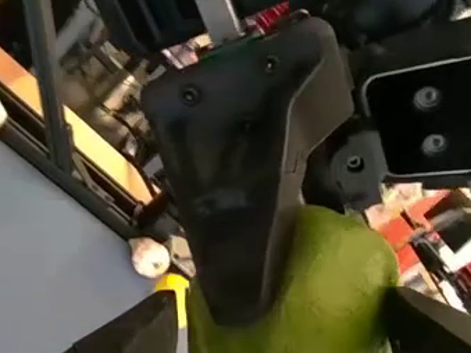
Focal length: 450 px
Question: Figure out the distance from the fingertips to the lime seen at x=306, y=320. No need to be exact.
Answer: 0.02 meters

